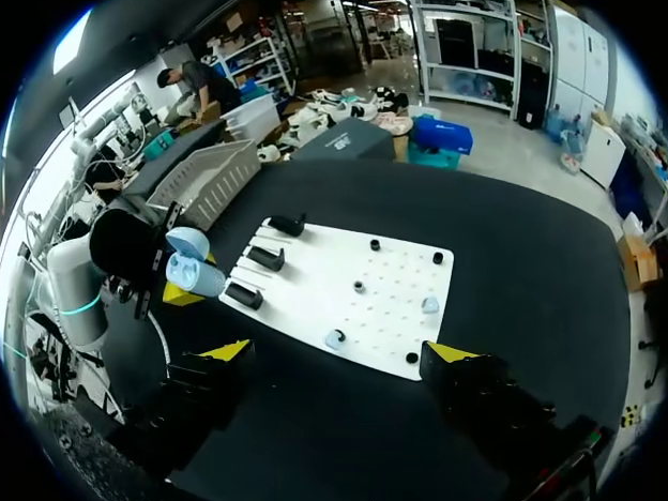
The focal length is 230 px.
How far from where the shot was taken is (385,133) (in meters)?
0.713

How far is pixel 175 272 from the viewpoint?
0.132m

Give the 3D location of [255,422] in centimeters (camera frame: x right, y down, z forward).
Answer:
(-9.4, 20.0, 19.7)

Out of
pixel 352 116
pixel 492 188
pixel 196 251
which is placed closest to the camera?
pixel 196 251

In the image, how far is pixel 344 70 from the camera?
3.722 metres

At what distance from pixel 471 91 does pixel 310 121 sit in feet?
8.234

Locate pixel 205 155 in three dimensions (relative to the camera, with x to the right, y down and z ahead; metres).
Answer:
(-0.411, -0.307, 0.592)

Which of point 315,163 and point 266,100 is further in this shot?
point 266,100

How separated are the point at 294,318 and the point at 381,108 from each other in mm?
1164

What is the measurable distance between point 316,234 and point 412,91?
11.332 feet

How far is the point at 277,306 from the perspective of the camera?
0.890 feet

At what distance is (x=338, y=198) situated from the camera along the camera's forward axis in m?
0.370

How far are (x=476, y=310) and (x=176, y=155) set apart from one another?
1.576m

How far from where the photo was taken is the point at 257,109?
4.841 feet

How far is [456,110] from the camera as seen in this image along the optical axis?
2.058 meters

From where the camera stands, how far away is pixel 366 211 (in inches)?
13.28

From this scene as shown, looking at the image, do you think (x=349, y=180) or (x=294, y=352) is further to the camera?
(x=349, y=180)
